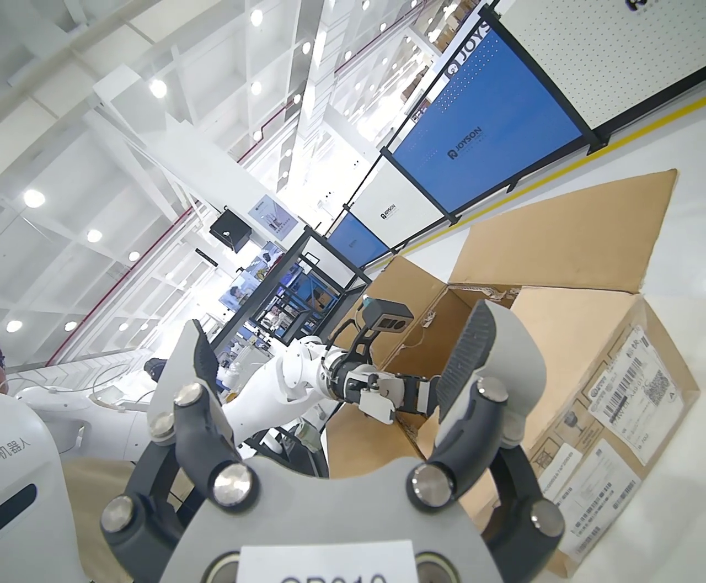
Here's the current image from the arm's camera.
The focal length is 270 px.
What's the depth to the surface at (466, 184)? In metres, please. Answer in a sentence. In this image, the depth of the surface at (466, 184) is roughly 2.55 meters.
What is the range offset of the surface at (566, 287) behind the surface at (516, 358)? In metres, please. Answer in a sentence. The additional distance from the camera to the surface at (566, 287), beyond the surface at (516, 358), is 0.19 meters.
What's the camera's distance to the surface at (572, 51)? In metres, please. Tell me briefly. The depth of the surface at (572, 51) is 1.35 meters.
